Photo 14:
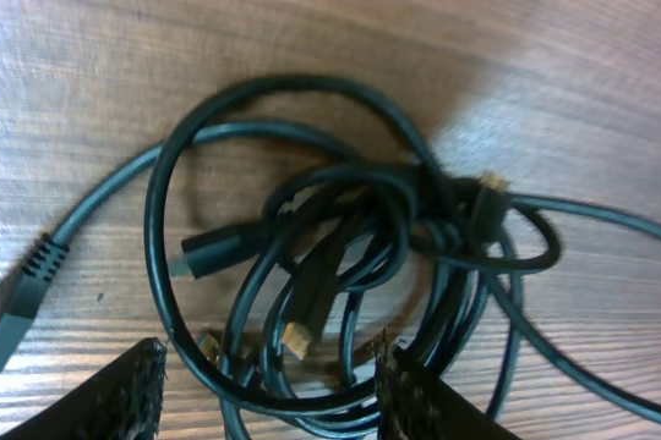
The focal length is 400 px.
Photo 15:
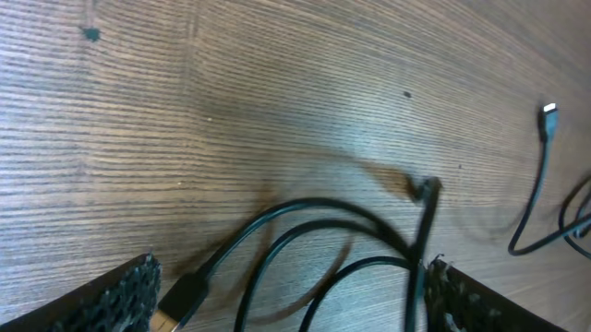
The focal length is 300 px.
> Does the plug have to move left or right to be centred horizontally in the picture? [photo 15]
left
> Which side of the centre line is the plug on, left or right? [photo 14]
left
